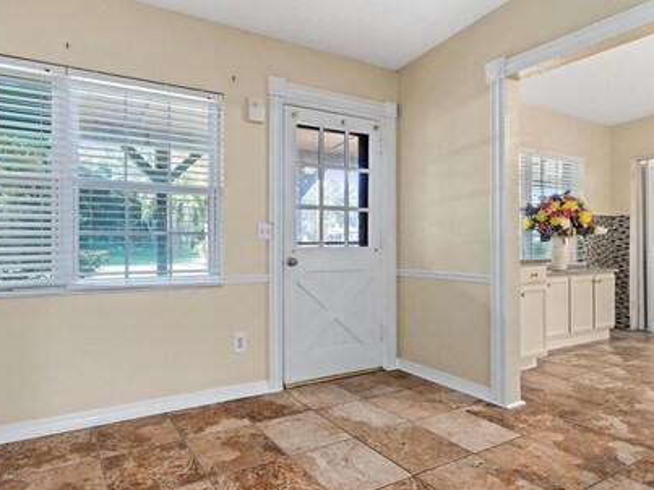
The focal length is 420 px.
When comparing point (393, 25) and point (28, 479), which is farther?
point (393, 25)

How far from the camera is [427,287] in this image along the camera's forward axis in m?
3.60

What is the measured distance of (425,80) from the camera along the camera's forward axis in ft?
11.8

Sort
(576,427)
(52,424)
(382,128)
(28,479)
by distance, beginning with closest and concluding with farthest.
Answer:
(28,479) → (52,424) → (576,427) → (382,128)

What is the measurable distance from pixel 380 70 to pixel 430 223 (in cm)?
138

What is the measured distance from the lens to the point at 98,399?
94.3 inches

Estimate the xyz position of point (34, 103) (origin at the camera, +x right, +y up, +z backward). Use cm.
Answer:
(-168, 82, -220)

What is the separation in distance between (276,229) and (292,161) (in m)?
0.55

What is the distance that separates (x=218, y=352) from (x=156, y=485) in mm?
1090

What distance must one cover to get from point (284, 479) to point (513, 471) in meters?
1.10

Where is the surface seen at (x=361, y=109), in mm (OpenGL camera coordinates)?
(255, 1132, -3597)

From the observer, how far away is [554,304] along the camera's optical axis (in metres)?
4.71

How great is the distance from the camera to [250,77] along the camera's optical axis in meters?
2.98

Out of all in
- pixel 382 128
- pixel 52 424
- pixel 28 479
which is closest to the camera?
pixel 28 479

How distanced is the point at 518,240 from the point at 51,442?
10.4 ft

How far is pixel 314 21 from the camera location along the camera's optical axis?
9.68ft

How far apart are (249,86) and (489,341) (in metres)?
2.46

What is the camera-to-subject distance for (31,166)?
2.18 m

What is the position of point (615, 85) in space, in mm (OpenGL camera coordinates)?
(2842, 1612, -4721)

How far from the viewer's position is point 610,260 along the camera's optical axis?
591 centimetres

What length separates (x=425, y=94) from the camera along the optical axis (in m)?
3.59

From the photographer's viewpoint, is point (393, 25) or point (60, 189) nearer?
point (60, 189)

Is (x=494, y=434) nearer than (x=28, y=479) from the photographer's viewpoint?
No
